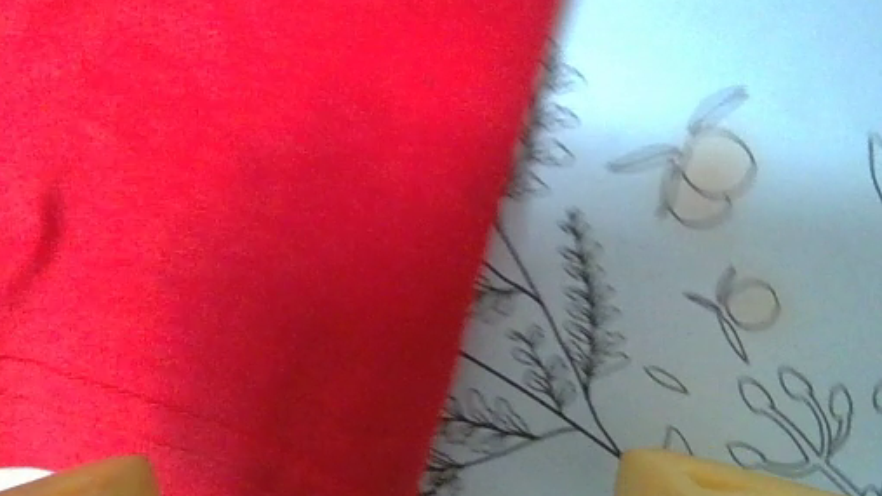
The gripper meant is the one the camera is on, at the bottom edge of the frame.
the red cloth at 174,79 offset from fingertips along pointing direction: 0.04 m
Vertical fingertip aim correction toward the red cloth at 174,79 (wrist cam): Up
left/right shift for the red cloth at 174,79: Left: 0.03 m
